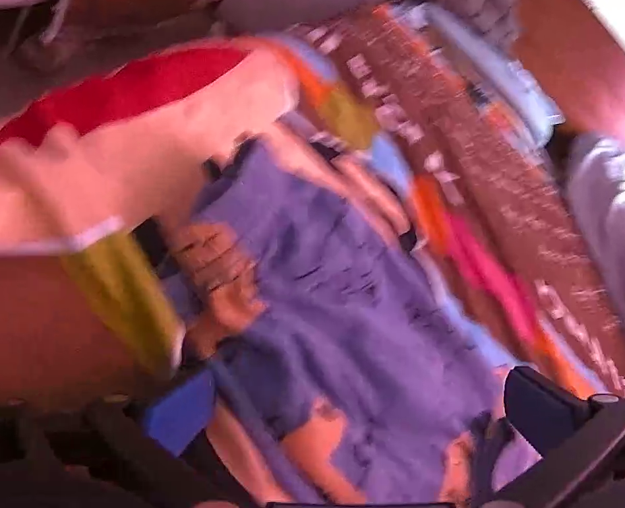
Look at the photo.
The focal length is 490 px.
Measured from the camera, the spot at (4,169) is 5.5 inches away.
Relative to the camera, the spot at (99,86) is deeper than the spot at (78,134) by 1.5 inches.
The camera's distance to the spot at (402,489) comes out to 7.5 inches.
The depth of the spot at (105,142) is 7.2 inches.
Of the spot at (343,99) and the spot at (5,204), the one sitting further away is the spot at (343,99).
